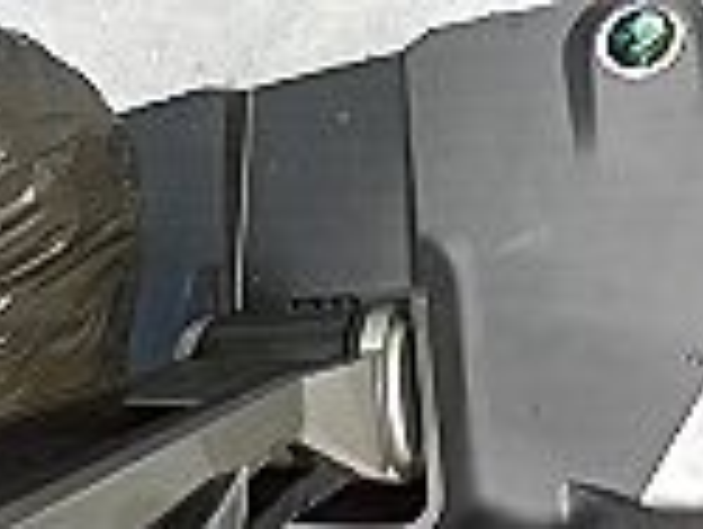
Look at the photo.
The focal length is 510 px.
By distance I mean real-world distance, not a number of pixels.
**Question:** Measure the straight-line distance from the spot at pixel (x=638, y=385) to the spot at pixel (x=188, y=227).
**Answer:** 16.5 in.

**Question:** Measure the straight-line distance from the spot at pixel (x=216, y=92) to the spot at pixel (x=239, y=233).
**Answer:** 6.0 in.

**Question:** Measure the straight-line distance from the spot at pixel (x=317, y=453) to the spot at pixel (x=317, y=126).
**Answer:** 13.1 in.

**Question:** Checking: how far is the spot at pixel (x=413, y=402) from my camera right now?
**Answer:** 14.5 in.

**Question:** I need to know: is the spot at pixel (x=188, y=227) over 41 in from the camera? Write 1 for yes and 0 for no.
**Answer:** 0

